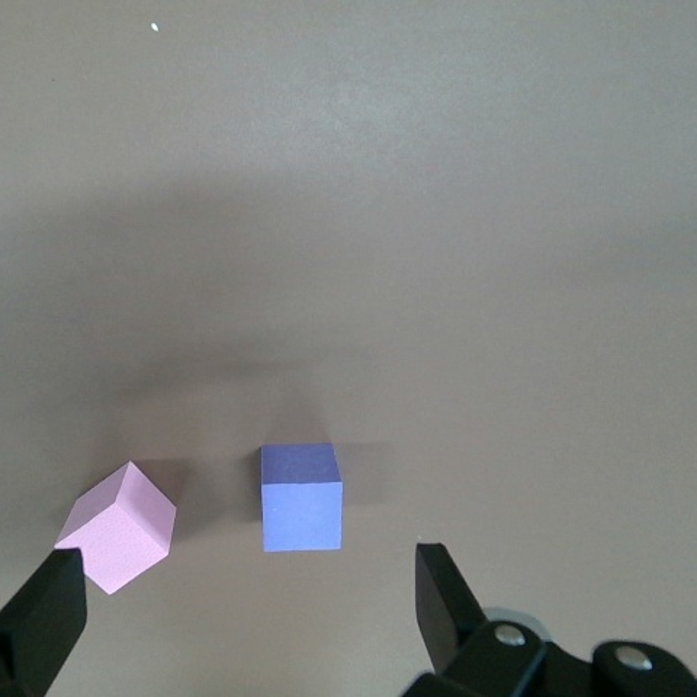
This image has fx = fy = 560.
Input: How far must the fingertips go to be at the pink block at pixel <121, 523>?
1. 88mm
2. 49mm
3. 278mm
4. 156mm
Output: 3.
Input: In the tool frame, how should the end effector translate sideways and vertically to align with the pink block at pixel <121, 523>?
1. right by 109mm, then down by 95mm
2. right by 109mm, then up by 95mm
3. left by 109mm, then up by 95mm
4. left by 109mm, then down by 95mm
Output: 4.
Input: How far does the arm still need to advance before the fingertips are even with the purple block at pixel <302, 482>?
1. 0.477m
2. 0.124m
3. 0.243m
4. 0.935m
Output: 3.
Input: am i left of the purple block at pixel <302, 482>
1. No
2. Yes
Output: 2.
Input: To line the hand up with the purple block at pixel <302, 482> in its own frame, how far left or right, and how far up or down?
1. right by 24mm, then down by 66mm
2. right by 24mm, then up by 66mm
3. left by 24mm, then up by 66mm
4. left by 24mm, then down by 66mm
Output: 1.
